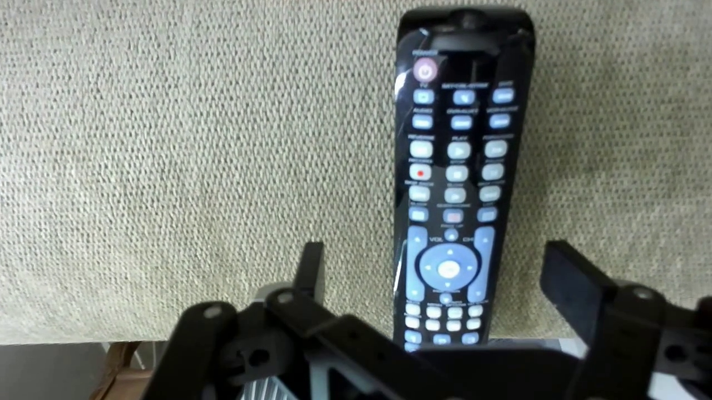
Input: From this vantage point, how far off is the power button at column 425, row 70? Round it. Don't use digits.
Output: Thirteen centimetres
Input: nearer the camera? the black remote at column 453, row 183 or the spot at column 179, row 274
Output: The black remote at column 453, row 183
Input: depth from camera for the spot at column 594, row 75
Round it. Don't use digits.
Output: Eighteen centimetres
Input: Less than 60 centimetres between the lens and the spot at column 75, row 369?
Output: No
Input: Find the distance between the spot at column 252, row 340 and the camera. Round it. Don't use digits.
Output: Eleven centimetres
